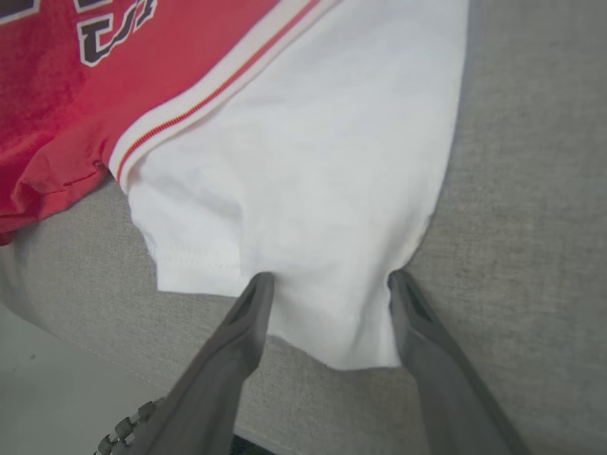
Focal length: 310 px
- Can you tell how far the spot at (161, 102) is from the camera in inches? Leave out the unit.
= 5.6
- Quick one: depth of the spot at (586, 301) in inches? Leave out the unit.
= 2.5
- Between the spot at (592, 81) and the spot at (253, 83), which is at greater depth?
= spot at (253, 83)
- What is the depth value of the spot at (383, 411) in inches? Leave out the unit.
= 3.6
- Report the depth value at the spot at (472, 156). Measure in inches. Leave out the unit.
= 3.2
- How far from the camera would you say the spot at (239, 313) is in inches? Leave out the unit.
= 3.5
